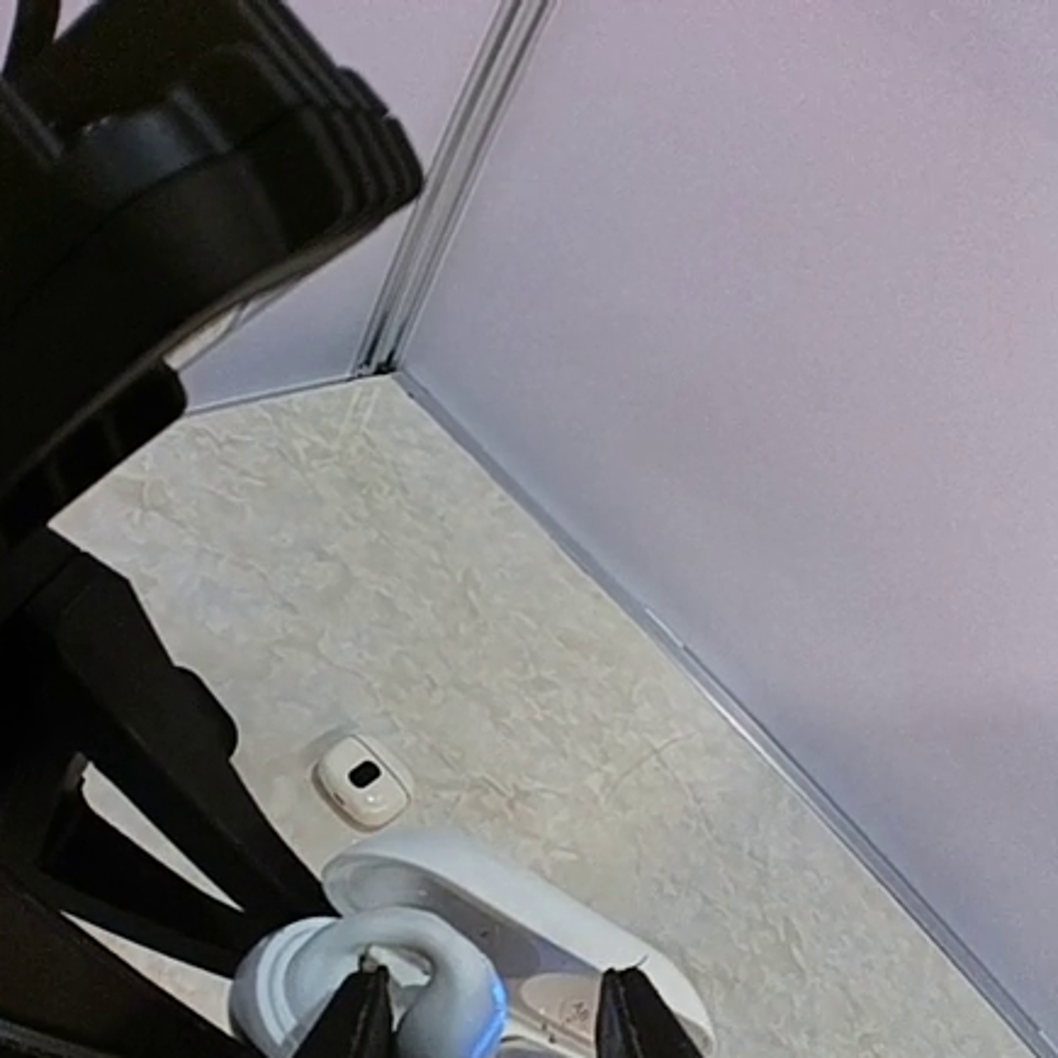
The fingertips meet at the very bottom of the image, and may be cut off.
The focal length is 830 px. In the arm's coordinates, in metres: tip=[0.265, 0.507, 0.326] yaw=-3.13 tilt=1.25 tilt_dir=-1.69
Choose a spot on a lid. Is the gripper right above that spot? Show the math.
Lid: pixel (546, 942)
Going straight down, the gripper lands at: (492, 1007)
Gap right in the image ≈ 0.007 m
Gap up in the image ≈ 0.010 m
Image right, in the arm's axes = (cos(yaw), sin(yaw)) = (cos(-3.13), sin(-3.13)) = (-1.000, -0.012)
Image up, in the arm's axes = (-sin(yaw), cos(yaw)) = (0.012, -1.000)
Move = gap right * image right + gap up * image up = 0.007 * (-1.000, -0.012) + 0.010 * (0.012, -1.000) = (-0.007, -0.010) m
Goal = tip + move = (0.265, 0.507) + (-0.007, -0.010) = (0.258, 0.497) m
Distance to move = sqrt((-0.007)^2 + (-0.010)^2) = 0.012 m
Lined up (within 0.02 m)? 0.012 < 0.02, so yes
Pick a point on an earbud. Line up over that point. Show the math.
Earbud: pixel (293, 974)
Going straight down, the gripper lands at: (492, 1007)
Gap right in the image ≈ -0.024 m
Gap up in the image ≈ 0.004 m
Image right, in the arm's axes = (cos(yaw), sin(yaw)) = (cos(-3.13), sin(-3.13)) = (-1.000, -0.012)
Image up, in the arm's axes = (-sin(yaw), cos(yaw)) = (0.012, -1.000)
Move = gap right * image right + gap up * image up = -0.024 * (-1.000, -0.012) + 0.004 * (0.012, -1.000) = (0.024, -0.004) m
Goal = tip + move = (0.265, 0.507) + (0.024, -0.004) = (0.289, 0.503) m
Distance to move = sqrt(0.024^2 + (-0.004)^2) = 0.024 m
Lined up before moving (within 0.02 m)? 0.024 >= 0.02, so no
